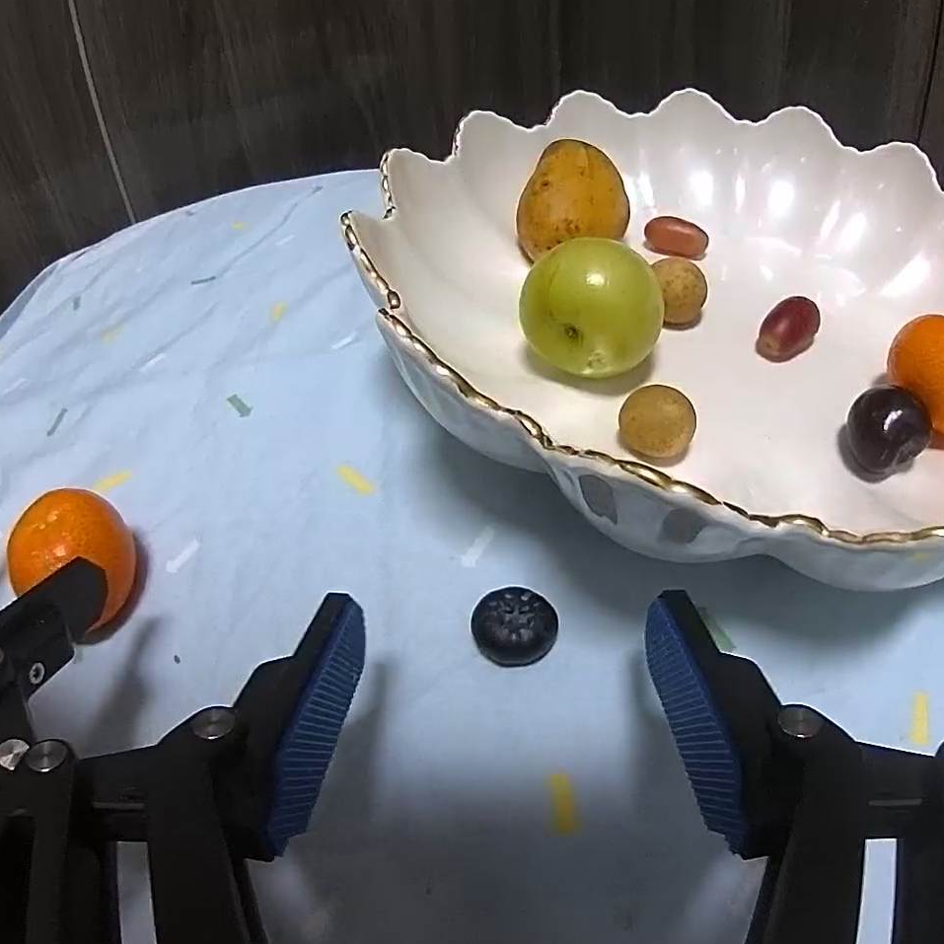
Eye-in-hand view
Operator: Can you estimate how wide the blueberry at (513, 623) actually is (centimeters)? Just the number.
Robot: 2.2
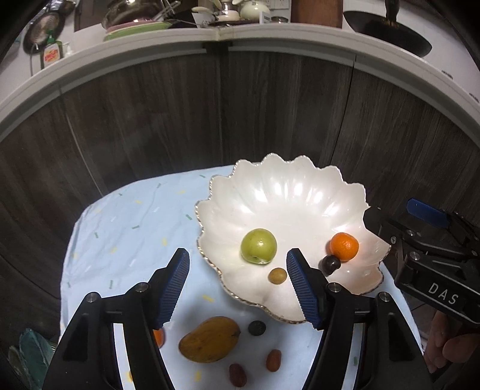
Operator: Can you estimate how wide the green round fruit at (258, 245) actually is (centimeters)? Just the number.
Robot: 4.7
